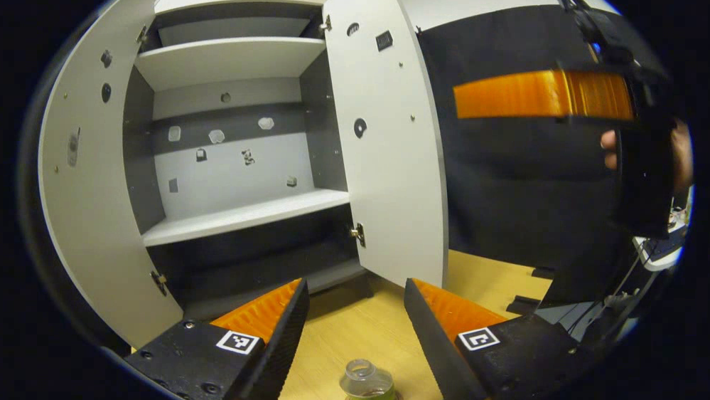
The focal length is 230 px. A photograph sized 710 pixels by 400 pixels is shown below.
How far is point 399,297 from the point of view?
1.854 feet

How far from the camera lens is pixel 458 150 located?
1.00m

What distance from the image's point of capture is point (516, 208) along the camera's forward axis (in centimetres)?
100.3

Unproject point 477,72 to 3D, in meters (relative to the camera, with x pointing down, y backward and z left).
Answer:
(-0.763, -0.908, -0.668)

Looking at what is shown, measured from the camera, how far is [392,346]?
391 mm

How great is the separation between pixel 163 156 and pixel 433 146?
0.67m

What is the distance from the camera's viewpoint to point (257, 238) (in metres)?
0.63

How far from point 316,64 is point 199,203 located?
0.56 metres

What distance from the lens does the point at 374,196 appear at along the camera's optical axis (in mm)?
411

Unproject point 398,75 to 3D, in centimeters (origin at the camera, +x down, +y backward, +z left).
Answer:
(-20.4, -28.2, -6.4)

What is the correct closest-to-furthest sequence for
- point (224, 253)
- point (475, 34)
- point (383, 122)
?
1. point (383, 122)
2. point (224, 253)
3. point (475, 34)

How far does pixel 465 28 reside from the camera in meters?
0.88

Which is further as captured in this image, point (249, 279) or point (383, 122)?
point (249, 279)

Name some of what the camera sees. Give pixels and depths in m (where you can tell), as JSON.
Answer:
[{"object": "wooden tabletop", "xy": [355, 329], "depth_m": 0.465}, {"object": "white cabinet", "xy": [242, 209]}, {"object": "small clear bottle", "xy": [367, 383]}]

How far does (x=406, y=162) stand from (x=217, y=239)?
56.4 cm

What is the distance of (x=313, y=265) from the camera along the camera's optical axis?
55.9cm

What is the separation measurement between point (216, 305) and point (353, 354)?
1.043 feet

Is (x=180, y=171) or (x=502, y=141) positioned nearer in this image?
(x=180, y=171)
